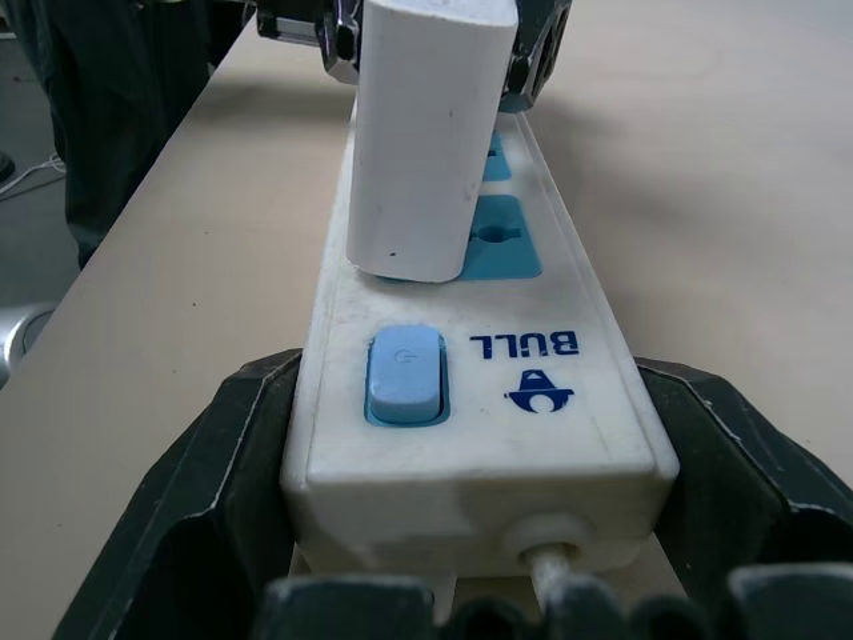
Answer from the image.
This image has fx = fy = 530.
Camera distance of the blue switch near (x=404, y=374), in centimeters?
around 7.6 centimeters
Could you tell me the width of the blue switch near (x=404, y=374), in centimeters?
around 1.0 centimeters
